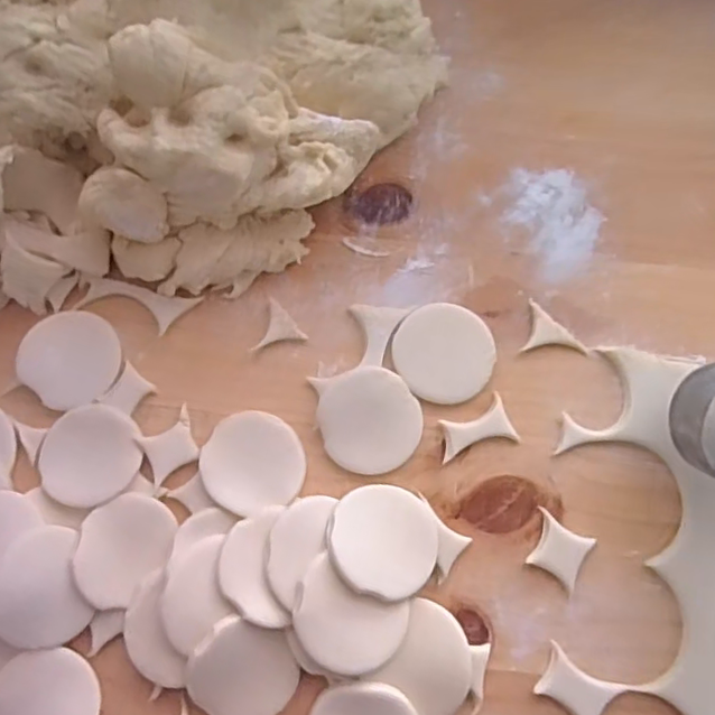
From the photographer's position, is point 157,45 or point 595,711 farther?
point 595,711

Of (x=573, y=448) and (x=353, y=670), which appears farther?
(x=573, y=448)

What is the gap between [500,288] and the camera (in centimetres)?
49.6

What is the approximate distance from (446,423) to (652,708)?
0.210 metres

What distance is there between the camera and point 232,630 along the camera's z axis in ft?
1.377

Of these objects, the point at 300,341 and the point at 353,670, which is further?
the point at 300,341

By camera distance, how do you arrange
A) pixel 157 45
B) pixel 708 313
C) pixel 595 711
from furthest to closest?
pixel 708 313
pixel 595 711
pixel 157 45

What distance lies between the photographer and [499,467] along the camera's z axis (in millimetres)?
471

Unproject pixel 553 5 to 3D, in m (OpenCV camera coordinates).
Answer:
(0.163, -0.294, 0.546)

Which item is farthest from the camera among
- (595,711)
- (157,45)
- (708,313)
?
(708,313)

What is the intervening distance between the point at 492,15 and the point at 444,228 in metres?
0.196

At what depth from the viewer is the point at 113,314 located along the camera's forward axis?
0.484m

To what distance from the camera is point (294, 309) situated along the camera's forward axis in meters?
0.485

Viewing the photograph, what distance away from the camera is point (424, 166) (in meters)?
0.515

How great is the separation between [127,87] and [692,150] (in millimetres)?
423

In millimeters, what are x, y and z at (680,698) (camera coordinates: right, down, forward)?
(197, 208, 444)

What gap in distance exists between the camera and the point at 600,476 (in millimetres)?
471

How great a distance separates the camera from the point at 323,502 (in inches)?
17.54

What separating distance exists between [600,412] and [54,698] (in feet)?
1.312

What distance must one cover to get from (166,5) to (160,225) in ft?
0.485

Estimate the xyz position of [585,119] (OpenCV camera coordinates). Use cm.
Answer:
(18.0, -18.9, 52.8)

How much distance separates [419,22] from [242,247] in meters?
0.217

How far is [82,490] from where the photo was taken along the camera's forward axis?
452 mm
